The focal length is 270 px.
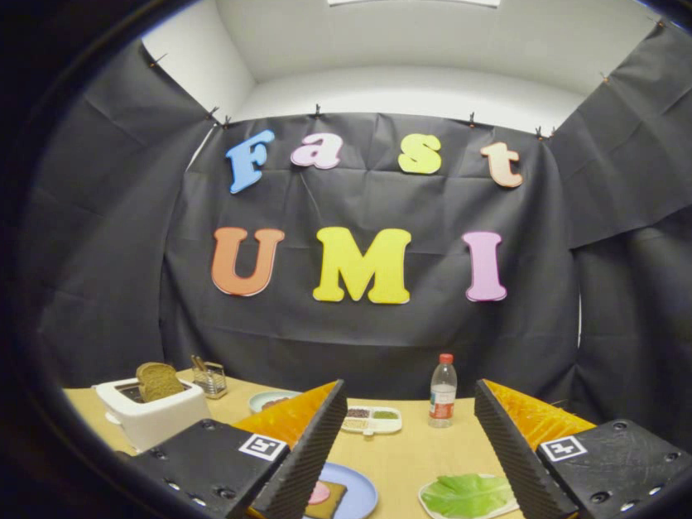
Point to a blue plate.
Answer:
[361,495]

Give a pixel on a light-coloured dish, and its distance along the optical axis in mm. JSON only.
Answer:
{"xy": [266, 397], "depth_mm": 655}

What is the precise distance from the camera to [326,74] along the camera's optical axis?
1.448 metres

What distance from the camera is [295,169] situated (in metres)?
1.118

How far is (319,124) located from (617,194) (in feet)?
4.406

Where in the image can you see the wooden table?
[403,466]

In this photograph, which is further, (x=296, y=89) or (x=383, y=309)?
(x=296, y=89)

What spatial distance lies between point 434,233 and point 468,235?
129 millimetres

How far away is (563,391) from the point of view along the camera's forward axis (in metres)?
0.654

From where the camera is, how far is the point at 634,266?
444 millimetres

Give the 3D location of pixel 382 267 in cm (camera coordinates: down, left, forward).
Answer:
(3.4, -13.3, 96.6)

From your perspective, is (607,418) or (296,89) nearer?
(607,418)

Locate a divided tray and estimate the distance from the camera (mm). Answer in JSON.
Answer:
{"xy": [372, 420], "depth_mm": 559}

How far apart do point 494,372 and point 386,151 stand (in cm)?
114.7

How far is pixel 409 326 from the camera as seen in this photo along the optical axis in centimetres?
88.9

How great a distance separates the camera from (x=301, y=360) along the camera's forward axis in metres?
0.902

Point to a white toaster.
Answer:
(151, 413)

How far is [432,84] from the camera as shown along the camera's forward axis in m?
1.249

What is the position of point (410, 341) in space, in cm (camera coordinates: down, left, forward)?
(32.9, -21.2, 87.1)

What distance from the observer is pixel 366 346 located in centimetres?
88.7

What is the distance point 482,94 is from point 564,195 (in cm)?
92.6

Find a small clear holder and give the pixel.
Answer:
(209, 378)

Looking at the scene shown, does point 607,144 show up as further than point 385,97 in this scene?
No
